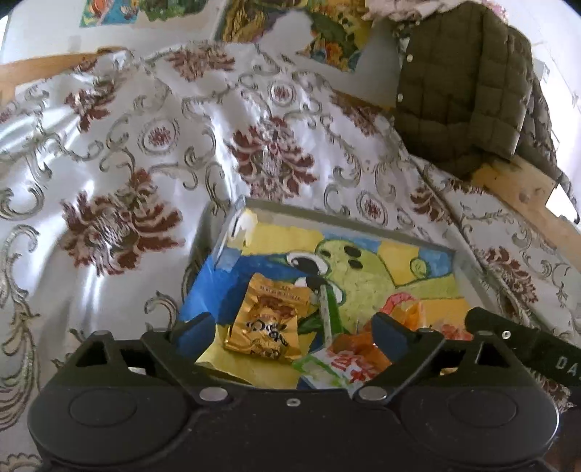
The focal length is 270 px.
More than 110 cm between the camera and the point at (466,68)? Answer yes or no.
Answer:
No.
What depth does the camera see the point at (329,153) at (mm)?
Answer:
498 mm.
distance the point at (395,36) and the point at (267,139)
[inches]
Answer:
31.0 in.
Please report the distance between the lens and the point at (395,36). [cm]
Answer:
72.1 cm.
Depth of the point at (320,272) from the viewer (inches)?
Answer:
12.5 in.
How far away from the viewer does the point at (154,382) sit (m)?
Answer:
0.059 m.
